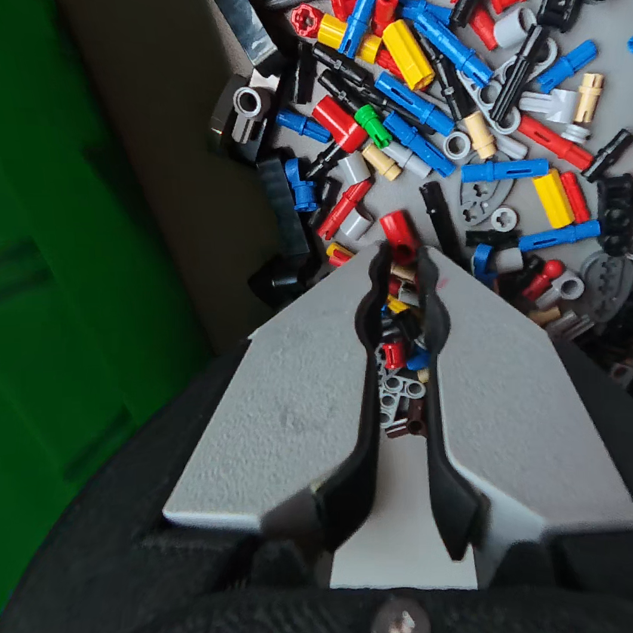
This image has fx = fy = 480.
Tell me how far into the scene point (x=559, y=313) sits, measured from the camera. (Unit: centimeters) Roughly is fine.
About 14 centimeters
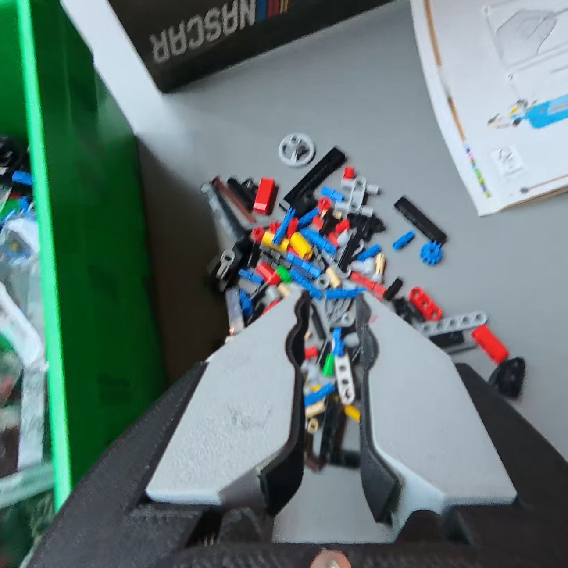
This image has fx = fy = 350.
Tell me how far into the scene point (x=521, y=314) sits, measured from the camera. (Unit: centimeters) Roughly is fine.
About 19 centimeters
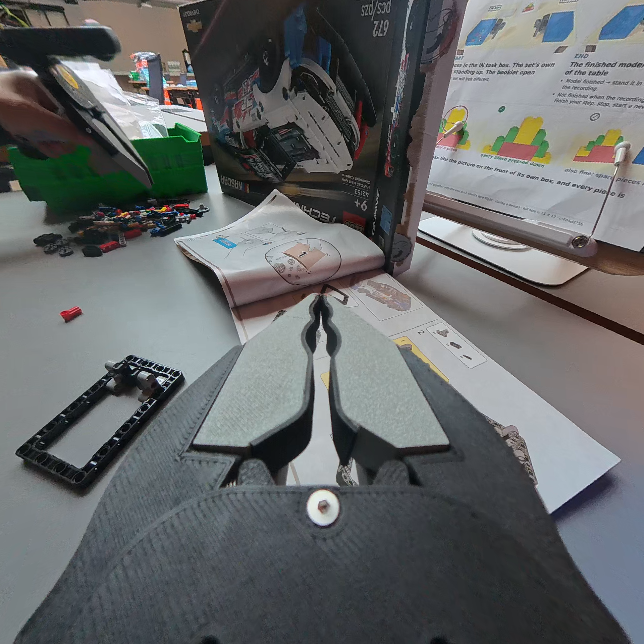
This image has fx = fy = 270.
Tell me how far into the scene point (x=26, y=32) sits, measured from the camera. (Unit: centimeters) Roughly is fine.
About 30 centimeters
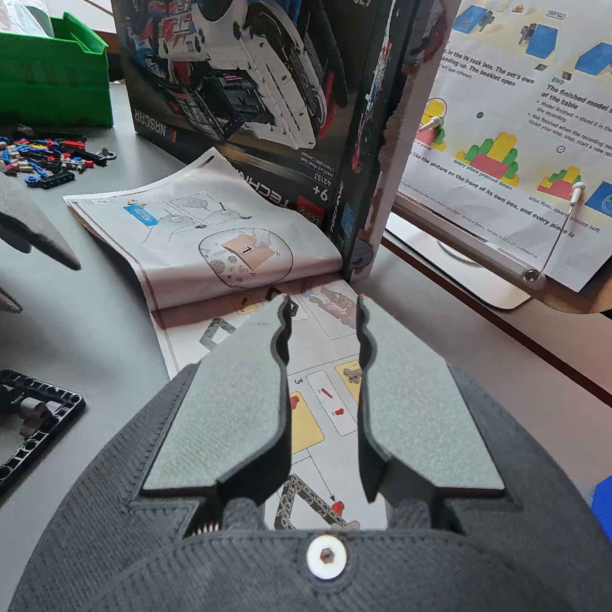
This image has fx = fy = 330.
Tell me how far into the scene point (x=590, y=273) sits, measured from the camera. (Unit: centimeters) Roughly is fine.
About 29 centimeters
